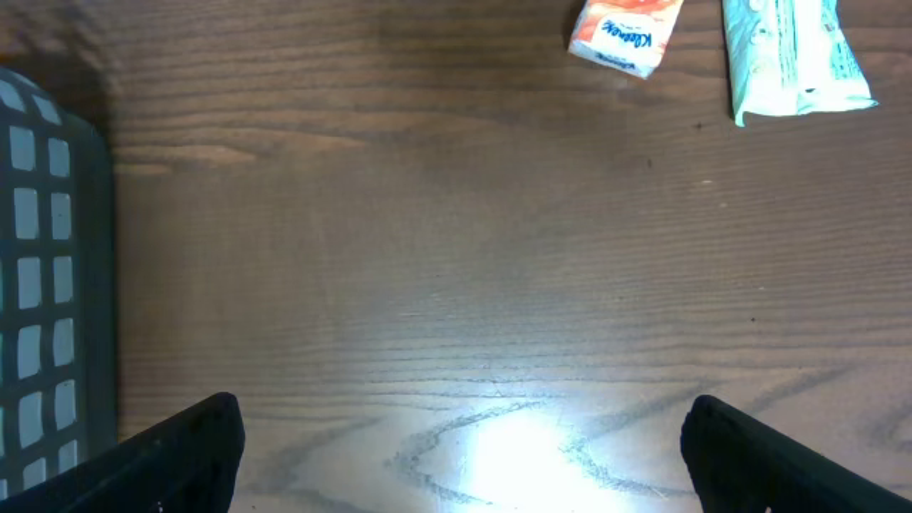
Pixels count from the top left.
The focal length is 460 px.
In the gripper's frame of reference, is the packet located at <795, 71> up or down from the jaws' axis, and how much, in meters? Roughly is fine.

up 0.05 meters

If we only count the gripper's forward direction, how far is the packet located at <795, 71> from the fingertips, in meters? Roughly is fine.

0.22 meters

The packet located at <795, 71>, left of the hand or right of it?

right

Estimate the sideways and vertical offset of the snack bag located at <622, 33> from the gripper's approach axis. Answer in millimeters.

right 94 millimeters; up 72 millimeters

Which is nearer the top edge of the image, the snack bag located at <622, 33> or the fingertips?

the snack bag located at <622, 33>

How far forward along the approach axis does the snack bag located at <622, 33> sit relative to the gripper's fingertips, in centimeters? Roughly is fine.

23 centimeters

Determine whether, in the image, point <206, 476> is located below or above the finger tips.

below

